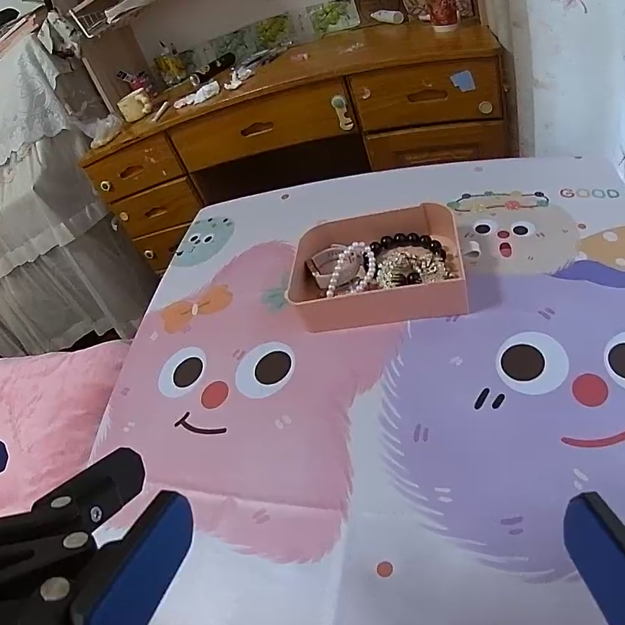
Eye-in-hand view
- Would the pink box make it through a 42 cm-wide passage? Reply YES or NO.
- YES.
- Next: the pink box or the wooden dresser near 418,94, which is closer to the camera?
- The pink box.
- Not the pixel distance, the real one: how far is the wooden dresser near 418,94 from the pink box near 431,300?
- About 69.4 cm.
